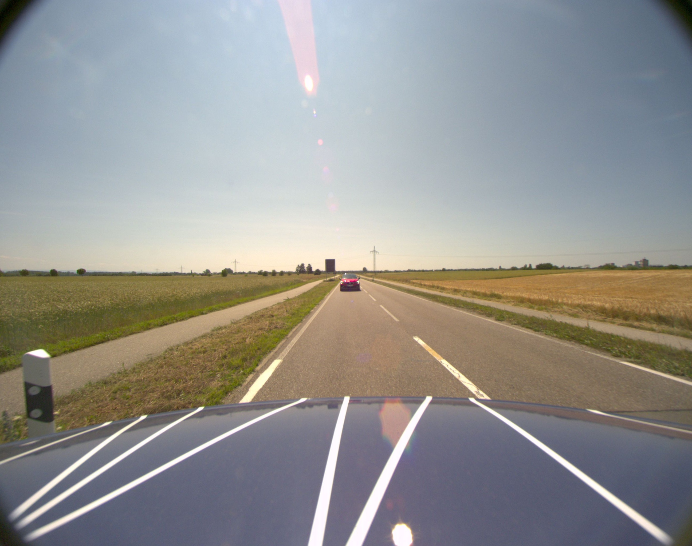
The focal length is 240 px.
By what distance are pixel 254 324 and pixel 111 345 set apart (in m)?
4.10

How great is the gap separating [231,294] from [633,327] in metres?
22.2

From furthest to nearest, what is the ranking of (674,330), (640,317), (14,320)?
(640,317), (674,330), (14,320)

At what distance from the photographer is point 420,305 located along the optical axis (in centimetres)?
1225

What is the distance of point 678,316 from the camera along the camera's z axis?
348 inches

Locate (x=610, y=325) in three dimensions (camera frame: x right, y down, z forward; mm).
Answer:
(10396, 1955, 9600)

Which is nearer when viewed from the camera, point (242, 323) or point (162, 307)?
point (242, 323)

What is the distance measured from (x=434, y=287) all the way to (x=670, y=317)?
77.7 ft

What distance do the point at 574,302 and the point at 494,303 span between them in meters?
4.21

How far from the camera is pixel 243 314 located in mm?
12350

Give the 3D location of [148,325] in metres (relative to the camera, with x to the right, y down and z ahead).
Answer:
(-7.65, 1.90, 9.34)

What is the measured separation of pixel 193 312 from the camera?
46.3 ft

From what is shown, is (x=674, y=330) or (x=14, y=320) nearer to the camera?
(x=14, y=320)

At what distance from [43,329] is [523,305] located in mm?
21243

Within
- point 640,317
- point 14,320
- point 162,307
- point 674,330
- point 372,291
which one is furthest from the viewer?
point 372,291

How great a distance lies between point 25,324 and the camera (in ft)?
22.7

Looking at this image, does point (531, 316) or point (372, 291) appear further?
point (372, 291)

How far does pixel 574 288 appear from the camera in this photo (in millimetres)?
27037

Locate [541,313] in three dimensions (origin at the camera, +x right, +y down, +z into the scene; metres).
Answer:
(10.01, 1.96, 12.56)

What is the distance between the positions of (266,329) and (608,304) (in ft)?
51.0

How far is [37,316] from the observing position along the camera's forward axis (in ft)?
23.6

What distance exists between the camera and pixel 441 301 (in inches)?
532

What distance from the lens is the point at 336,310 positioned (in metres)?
11.2
